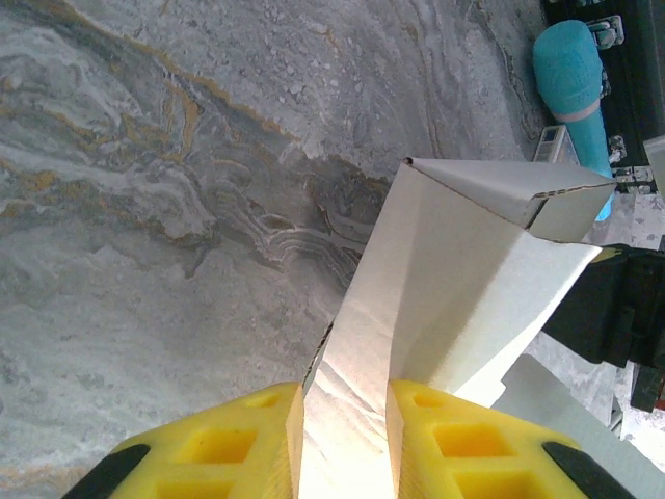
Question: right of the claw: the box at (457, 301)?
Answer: yes

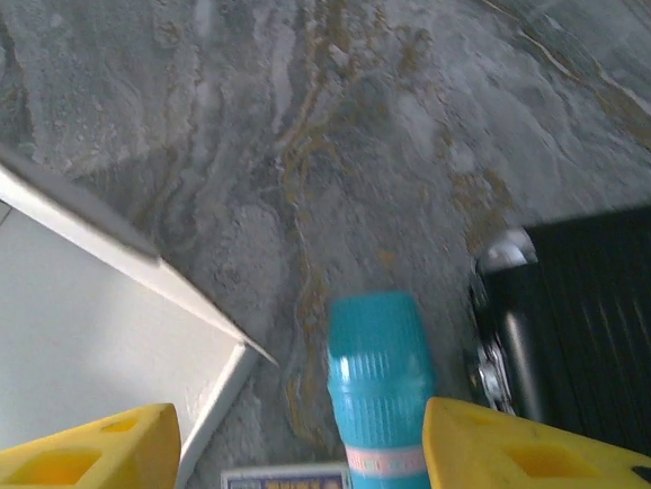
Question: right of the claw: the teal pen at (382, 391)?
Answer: yes

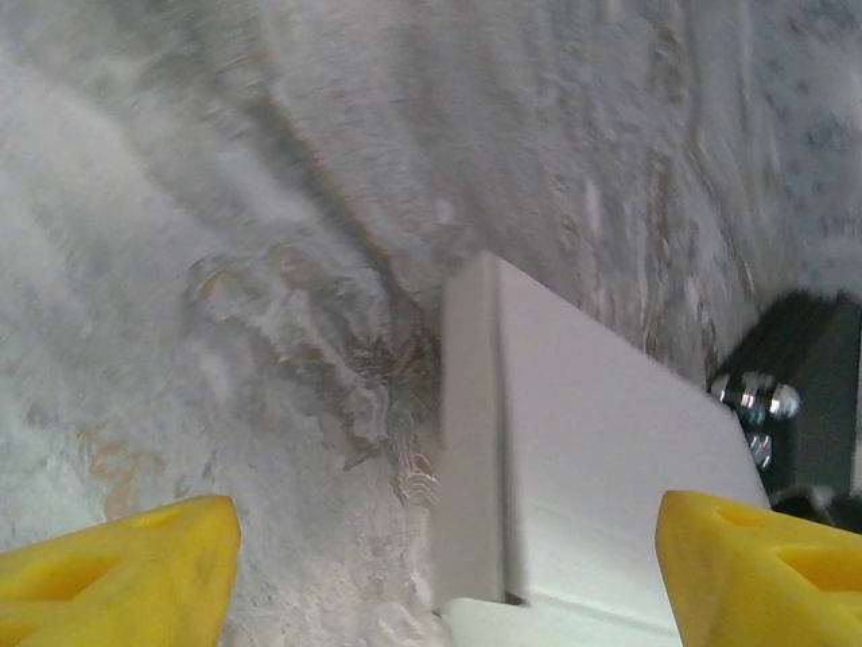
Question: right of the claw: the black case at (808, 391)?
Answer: yes

